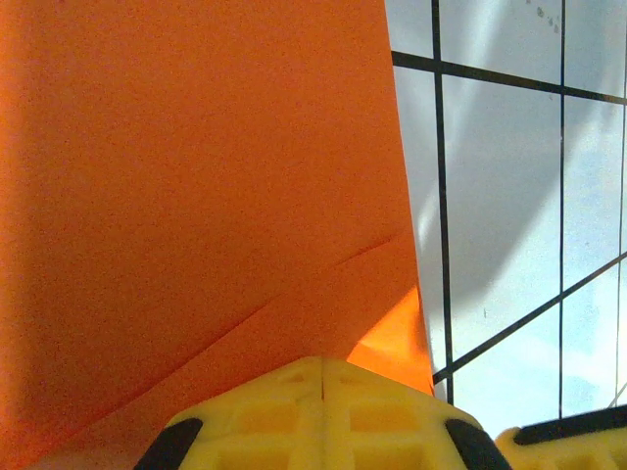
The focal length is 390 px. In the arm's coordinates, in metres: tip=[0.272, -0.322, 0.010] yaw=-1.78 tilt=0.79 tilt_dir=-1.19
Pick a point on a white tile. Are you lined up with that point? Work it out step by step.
White tile: pixel (593, 122)
Where the gripper would land, going straight down: (313, 376)
Error right in the picture ≈ 0.192 m
Error up in the picture ≈ 0.089 m
Picture right, in the arm's axes = (cos(yaw), sin(yaw)) = (cos(-1.78), sin(-1.78)) = (-0.208, -0.978)
Picture up, in the arm's axes = (-sin(yaw), cos(yaw)) = (0.978, -0.208)
Move = error right * picture right + error up * picture up = 0.192 * (-0.208, -0.978) + 0.089 * (0.978, -0.208) = (0.047, -0.206) m
New position = tip + move = (0.272, -0.322) + (0.047, -0.206) = (0.319, -0.528) m
Length of the move = sqrt(0.047^2 + (-0.206)^2) = 0.211 m
Lined up (within 0.02 m)? 0.211 >= 0.02, so no
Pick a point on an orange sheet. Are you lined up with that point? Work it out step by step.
Orange sheet: pixel (206, 230)
Where the gripper would land, going straight down: (313, 376)
Error right in the picture ≈ -0.027 m
Error up in the picture ≈ 0.036 m
Picture right, in the arm's axes = (cos(yaw), sin(yaw)) = (cos(-1.78), sin(-1.78)) = (-0.208, -0.978)
Picture up, in the arm's axes = (-sin(yaw), cos(yaw)) = (0.978, -0.208)
Move = error right * picture right + error up * picture up = -0.027 * (-0.208, -0.978) + 0.036 * (0.978, -0.208) = (0.041, 0.019) m
New position = tip + move = (0.272, -0.322) + (0.041, 0.019) = (0.313, -0.303) m
Length of the move = sqrt(0.041^2 + 0.019^2) = 0.045 m
Lined up (within 0.02 m)? 0.045 >= 0.02, so no
